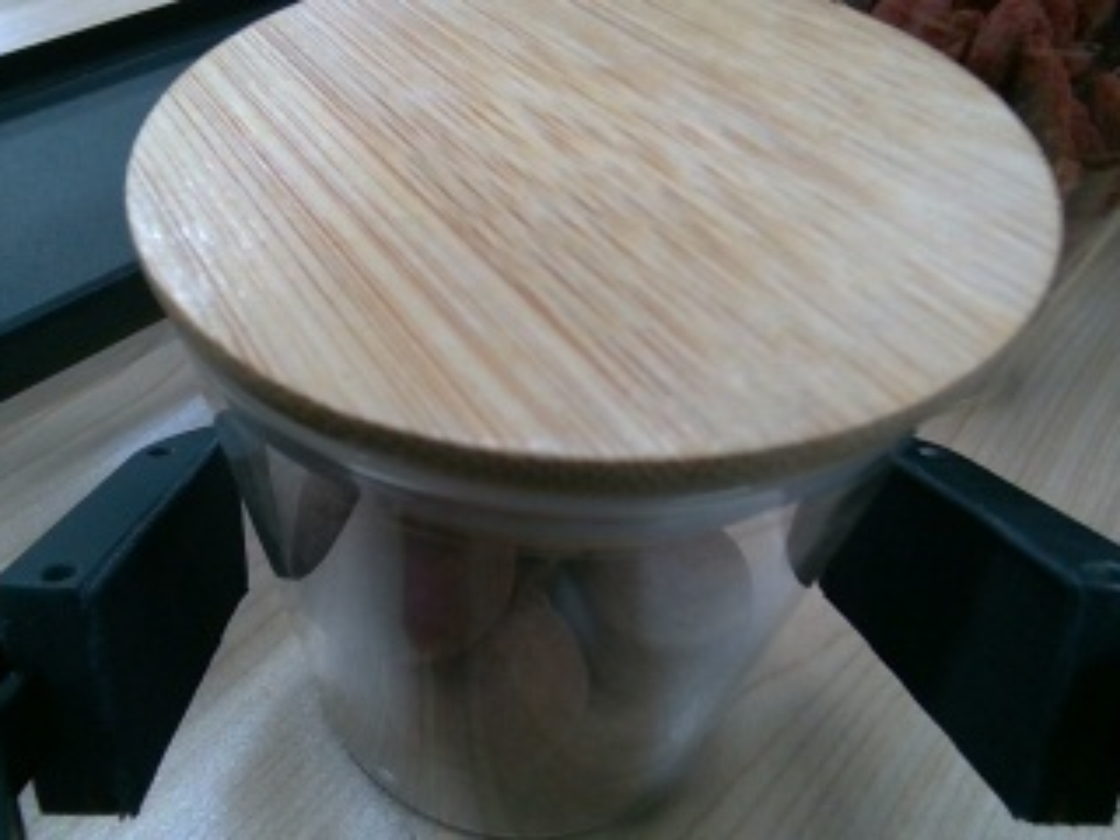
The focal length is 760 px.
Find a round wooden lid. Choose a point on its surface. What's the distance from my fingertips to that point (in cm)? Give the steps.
Where the fingertips would meet: at (530, 471), depth: about 11.4 cm
Round wooden lid: at (610, 243), depth: about 6.3 cm
Forward = object depth - fingertip depth = 6.3 - 11.4 = -5.1 cm
Right of the fingertips: about 0.2 cm
Down from the fingertips: about -2.2 cm
Straight-line distance = sqrt(forward^2 + right^2 + down^2) = sqrt((-5.1)^2 + 0.2^2 + (-2.2)^2) = 5.6 cm
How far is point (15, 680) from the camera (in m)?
0.065
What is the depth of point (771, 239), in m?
0.063
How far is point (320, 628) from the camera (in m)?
0.086
